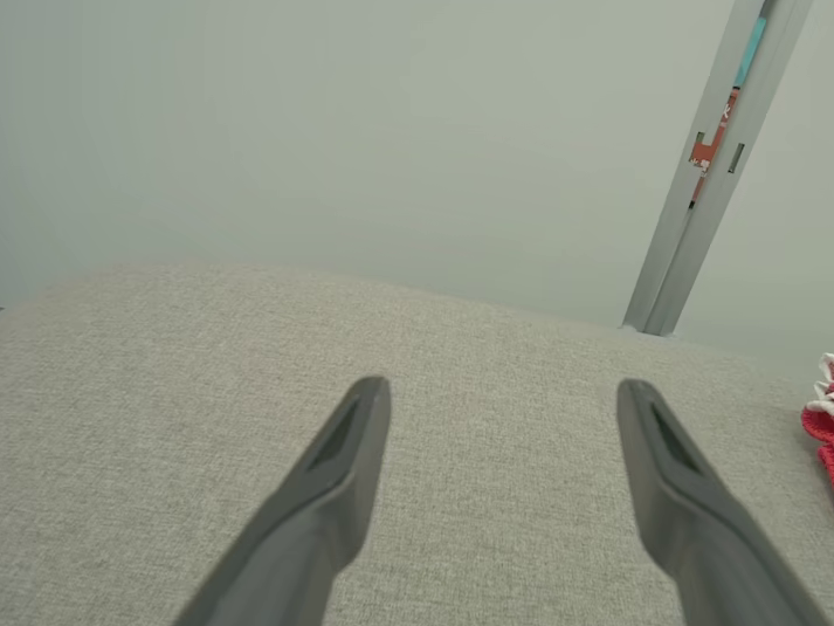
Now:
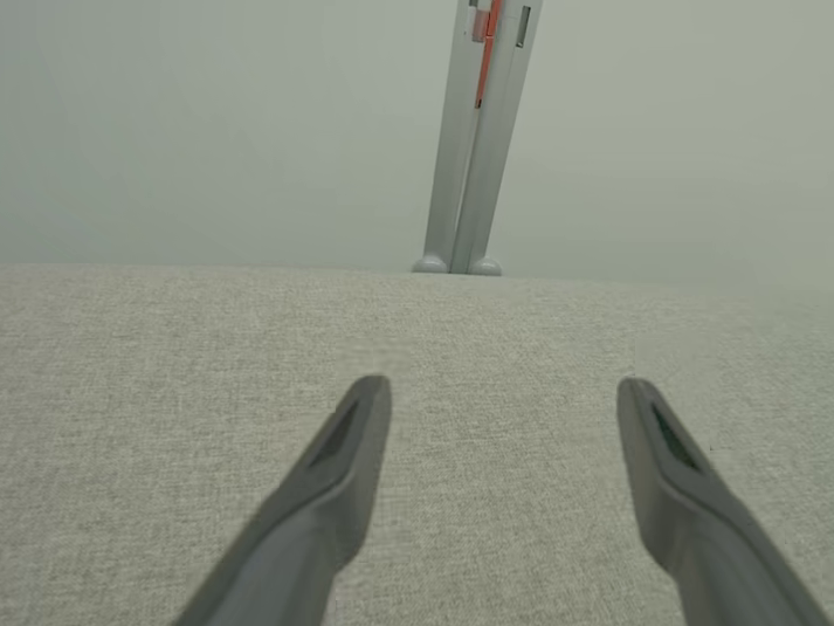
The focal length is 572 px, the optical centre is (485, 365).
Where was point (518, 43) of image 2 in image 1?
[730, 170]
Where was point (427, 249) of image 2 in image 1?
[626, 320]
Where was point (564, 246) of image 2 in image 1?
[745, 332]
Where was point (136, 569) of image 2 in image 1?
[509, 439]
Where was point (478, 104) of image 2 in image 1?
[691, 210]
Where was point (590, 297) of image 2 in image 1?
[767, 365]
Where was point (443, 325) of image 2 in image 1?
[660, 362]
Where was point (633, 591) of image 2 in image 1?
[775, 521]
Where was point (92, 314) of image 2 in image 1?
[455, 318]
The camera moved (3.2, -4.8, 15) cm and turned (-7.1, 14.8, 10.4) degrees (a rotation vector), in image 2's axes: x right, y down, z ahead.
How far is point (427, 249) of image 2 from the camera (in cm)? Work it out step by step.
Match in image 1: (626, 320)
Lens distortion: small
Corrected for the turn = (626, 320) rotated by (7.1, -14.8, -10.4) degrees = (461, 238)
Disparity in x = 461 - 427 = 34 px
Pixels from centre = 461 - 485 = -24 px
Depth = (focal length * move right - pixels from centre * move ahead) / disparity = (572 * 3.2 - (-24) * 15) / 34 = (1830.4 - (-360)) / 34 = 2190.4 / 34 = 64.4 cm
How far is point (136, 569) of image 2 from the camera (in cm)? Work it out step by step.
Match in image 1: (509, 439)
Lens distortion: small
Corrected for the turn = (509, 439) rotated by (7.1, -14.8, -10.4) degrees = (367, 376)
Disparity in x = 367 - 136 = 231 px
Pixels from centre = 367 - 485 = -118 px
Depth = (focal length * move right - pixels from centre * move ahead) / disparity = (572 * 3.2 - (-118) * 15) / 231 = (1830.4 - (-1770)) / 231 = 3600.4 / 231 = 15.6 cm
